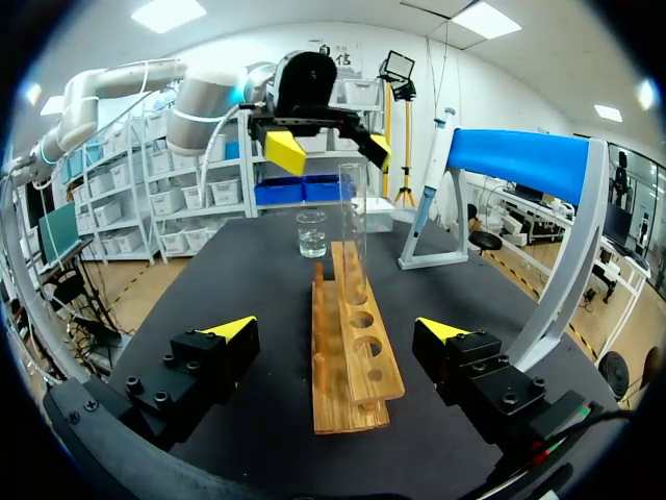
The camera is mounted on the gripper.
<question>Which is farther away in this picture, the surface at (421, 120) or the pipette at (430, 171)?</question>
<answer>The surface at (421, 120)</answer>
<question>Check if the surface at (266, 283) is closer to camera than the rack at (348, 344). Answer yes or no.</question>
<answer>No</answer>
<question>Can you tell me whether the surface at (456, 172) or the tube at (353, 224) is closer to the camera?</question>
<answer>The tube at (353, 224)</answer>
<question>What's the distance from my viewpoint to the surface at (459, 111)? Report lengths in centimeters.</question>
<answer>209.2 cm</answer>
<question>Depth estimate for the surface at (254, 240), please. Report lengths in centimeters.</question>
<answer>56.0 cm</answer>
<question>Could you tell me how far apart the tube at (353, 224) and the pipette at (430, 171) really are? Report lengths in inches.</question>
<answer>8.9 in</answer>
